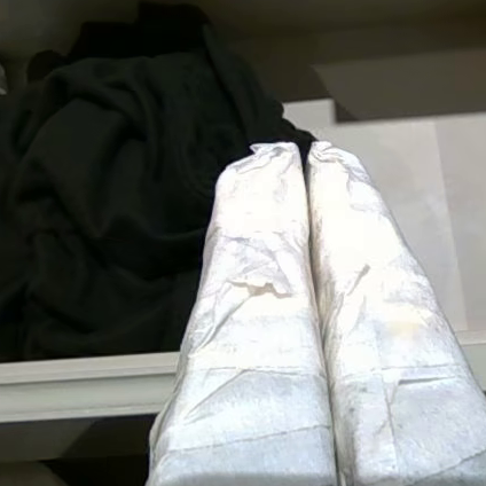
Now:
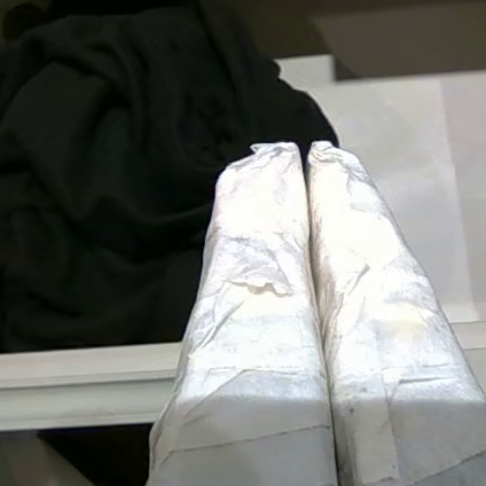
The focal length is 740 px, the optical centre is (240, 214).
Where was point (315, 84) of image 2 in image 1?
[317, 125]
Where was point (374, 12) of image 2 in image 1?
[371, 60]
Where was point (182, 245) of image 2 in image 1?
[192, 265]
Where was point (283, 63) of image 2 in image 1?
[287, 105]
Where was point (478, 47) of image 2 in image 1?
[469, 92]
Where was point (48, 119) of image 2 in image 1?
[70, 149]
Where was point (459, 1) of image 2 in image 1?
[450, 50]
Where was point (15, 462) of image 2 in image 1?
out of view
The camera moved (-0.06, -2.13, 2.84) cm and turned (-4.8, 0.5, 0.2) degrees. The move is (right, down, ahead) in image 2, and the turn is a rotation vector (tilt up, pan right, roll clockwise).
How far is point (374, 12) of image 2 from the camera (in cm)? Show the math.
In image 1: (371, 60)
Lens distortion: small
With the camera's turn undone = (371, 60) rotated by (4.8, -0.5, -0.2) degrees = (366, -6)
Parallax in y = -6 − 12 = -18 px
Pixels from centre = -6 − 214 = -220 px
Depth = (focal length × move down − pixels from centre × move ahead) / parallax = (740 × (-2.13) − (-220) × 2.84) / (-18) = (-1576.2 − (-624.8)) / (-18) = -951.4 / (-18) = 52.9 cm
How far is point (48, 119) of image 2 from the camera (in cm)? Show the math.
In image 1: (70, 149)
Lens distortion: small
With the camera's turn undone = (70, 149) rotated by (4.8, -0.5, -0.2) degrees = (61, 86)
Parallax in y = 86 − 119 = -33 px
Pixels from centre = 86 − 214 = -128 px
Depth = (focal length × move down − pixels from centre × move ahead) / parallax = (740 × (-2.13) − (-128) × 2.84) / (-33) = (-1576.2 − (-363.52)) / (-33) = -1212.68 / (-33) = 36.7 cm
